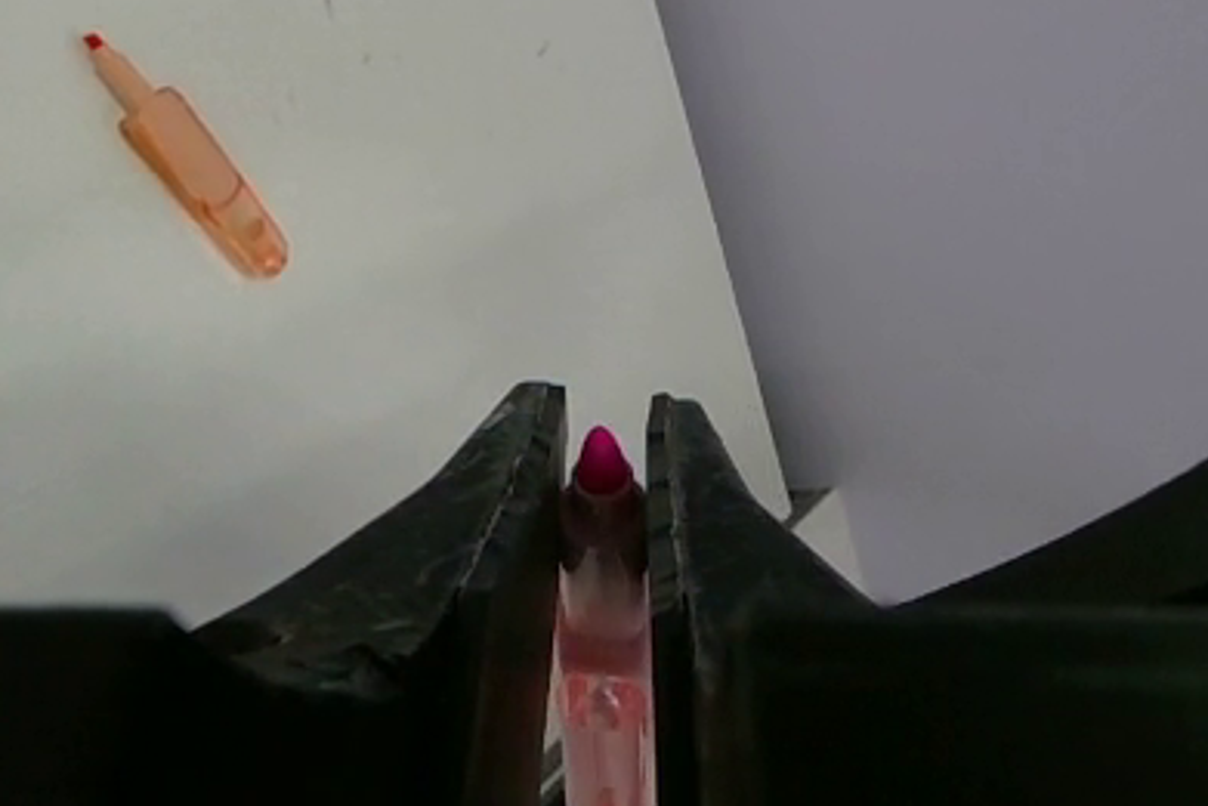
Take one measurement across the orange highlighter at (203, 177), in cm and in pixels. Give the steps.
Physical span ≈ 11.4 cm
Edges: (85, 37), (281, 268)
Span in pixels = √((281 - 85)² + (268 - 37)²) = 303 px
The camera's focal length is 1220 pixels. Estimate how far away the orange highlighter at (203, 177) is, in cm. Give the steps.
Depth = focal length · physical span / span in pixels = 1220 · 11.4 / 303 = 45.9 cm
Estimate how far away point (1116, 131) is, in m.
0.682
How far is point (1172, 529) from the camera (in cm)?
17.6
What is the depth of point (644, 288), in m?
0.713
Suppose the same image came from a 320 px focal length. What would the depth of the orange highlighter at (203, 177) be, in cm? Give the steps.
Depth = focal length · physical span / span in pixels = 320 · 11.4 / 303 = 12.0 cm
